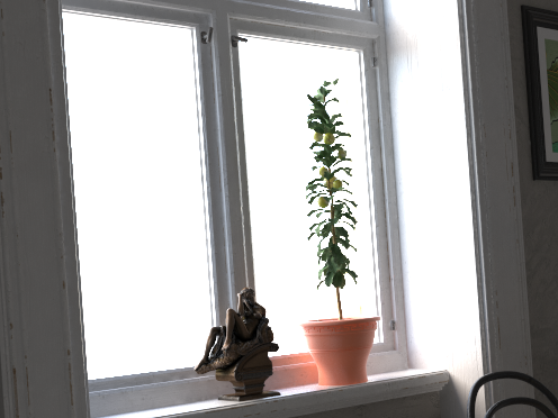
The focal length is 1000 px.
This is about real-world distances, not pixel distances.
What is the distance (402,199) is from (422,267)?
0.85 feet

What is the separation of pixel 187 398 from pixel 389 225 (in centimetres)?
98

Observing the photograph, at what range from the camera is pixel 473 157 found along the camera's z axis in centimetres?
325

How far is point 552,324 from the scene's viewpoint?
134 inches

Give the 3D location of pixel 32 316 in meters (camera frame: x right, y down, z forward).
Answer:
(-0.55, 0.24, 2.34)

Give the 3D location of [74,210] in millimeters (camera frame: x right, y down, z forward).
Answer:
(-475, 7, 2455)

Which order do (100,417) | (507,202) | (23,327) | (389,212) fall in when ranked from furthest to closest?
(389,212), (507,202), (100,417), (23,327)

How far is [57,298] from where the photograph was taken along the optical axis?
2.38m

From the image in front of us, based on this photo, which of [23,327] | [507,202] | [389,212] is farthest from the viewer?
[389,212]

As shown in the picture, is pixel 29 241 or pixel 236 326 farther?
pixel 236 326

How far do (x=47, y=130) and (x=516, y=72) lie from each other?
67.5 inches

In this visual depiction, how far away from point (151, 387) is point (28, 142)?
878mm

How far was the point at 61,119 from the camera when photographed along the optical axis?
8.00ft

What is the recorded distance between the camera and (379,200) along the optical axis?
3.53 m

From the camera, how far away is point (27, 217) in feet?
7.75

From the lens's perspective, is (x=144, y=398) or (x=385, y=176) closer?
(x=144, y=398)

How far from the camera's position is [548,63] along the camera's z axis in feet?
11.6

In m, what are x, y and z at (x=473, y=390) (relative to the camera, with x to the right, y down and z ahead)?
(0.58, 0.54, 2.92)

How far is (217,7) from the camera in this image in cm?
319

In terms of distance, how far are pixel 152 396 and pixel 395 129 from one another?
1283 mm

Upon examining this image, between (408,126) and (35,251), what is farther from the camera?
(408,126)

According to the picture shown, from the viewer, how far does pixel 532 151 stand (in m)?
3.42

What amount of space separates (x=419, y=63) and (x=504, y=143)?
410 millimetres
